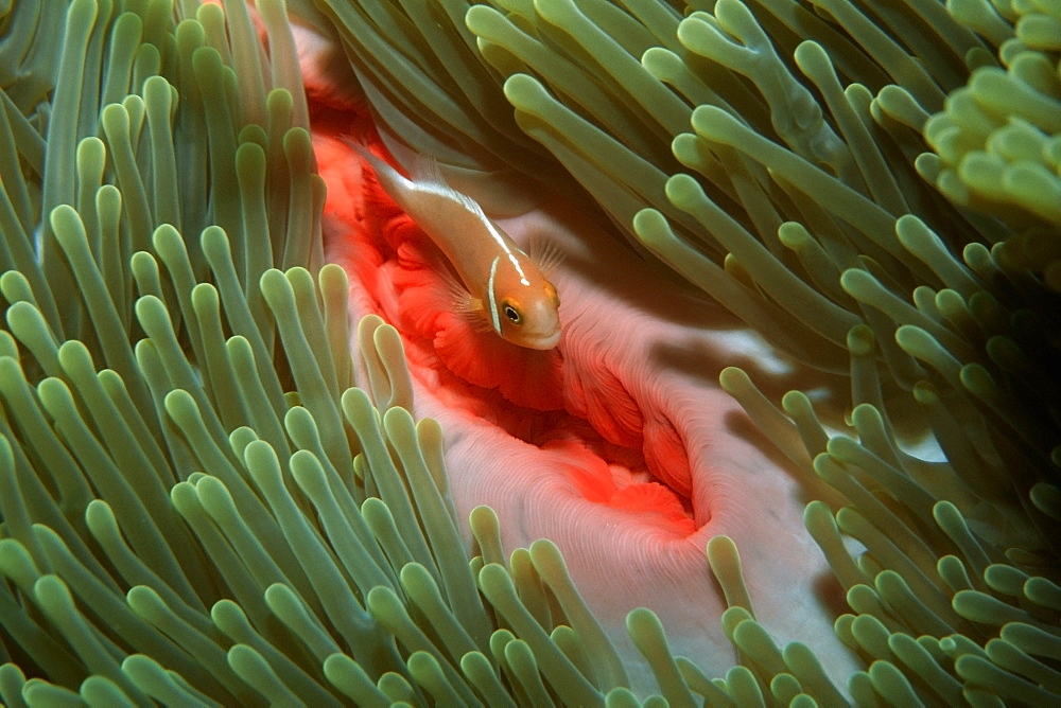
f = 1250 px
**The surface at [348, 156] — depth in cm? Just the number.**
31.5

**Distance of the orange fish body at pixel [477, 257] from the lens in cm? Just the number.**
29.1

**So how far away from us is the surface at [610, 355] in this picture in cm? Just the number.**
28.0

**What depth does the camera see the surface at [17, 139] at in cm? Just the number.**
26.4

